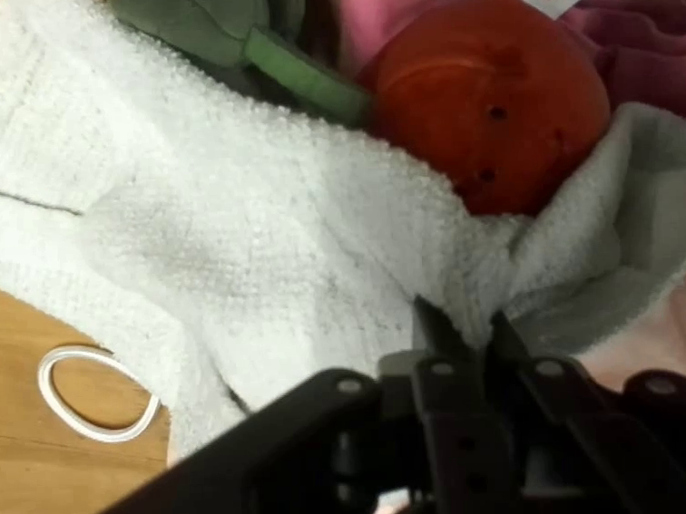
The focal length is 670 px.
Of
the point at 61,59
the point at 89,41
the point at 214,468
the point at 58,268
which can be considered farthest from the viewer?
the point at 58,268

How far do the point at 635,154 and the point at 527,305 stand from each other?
56mm

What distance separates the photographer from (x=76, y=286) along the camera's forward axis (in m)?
0.302

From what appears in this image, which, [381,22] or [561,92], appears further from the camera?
[381,22]

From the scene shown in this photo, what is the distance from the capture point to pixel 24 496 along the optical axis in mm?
420

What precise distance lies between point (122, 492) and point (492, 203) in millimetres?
322

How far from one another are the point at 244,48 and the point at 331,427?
0.111 meters

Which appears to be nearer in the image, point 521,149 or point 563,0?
point 521,149

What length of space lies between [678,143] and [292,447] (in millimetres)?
136

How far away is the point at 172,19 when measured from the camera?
0.188 m

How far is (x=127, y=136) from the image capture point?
256 millimetres

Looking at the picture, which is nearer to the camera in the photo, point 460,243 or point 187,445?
point 460,243

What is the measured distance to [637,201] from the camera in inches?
6.93

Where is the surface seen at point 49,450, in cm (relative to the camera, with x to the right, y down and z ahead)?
(-17.3, 11.4, 39.2)

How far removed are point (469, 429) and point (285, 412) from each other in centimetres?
3.1

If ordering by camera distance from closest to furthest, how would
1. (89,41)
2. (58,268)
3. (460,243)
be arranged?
(460,243), (89,41), (58,268)

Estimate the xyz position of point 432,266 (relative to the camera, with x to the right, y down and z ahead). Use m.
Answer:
(0.021, 0.002, 0.158)

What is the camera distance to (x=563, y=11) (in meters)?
0.195

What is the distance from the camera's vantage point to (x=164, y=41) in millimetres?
201

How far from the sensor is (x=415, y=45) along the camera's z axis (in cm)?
17.1

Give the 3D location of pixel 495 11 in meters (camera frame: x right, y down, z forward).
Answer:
(0.038, -0.062, 0.167)

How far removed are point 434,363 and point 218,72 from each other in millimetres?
109

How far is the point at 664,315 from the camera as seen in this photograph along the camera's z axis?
16.8 centimetres
